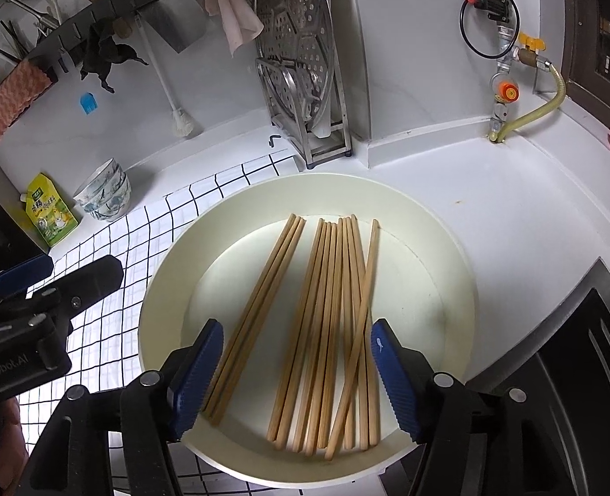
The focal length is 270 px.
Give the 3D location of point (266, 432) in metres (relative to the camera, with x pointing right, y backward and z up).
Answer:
(-0.031, -0.187, -0.152)

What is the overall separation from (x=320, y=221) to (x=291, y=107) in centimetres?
23.4

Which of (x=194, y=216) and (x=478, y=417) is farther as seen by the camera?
(x=194, y=216)

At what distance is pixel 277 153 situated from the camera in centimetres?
42.1

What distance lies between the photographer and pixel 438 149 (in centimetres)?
41.9

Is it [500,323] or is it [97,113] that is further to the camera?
[97,113]

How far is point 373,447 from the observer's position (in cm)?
16.0

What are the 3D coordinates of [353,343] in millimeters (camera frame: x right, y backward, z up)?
(43, -223, -82)

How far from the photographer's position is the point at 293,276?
0.280 m

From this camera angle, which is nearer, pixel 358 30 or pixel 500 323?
pixel 500 323

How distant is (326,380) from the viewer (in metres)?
0.207

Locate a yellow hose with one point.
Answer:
[534, 109]

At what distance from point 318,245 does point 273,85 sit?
0.356 metres

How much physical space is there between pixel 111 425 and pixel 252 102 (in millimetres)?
606

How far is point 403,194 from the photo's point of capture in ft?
0.823

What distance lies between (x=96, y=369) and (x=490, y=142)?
772mm

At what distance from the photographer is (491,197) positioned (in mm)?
335

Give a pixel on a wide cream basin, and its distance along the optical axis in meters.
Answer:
(451,270), 0.213 meters

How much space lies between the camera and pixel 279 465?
0.157 meters
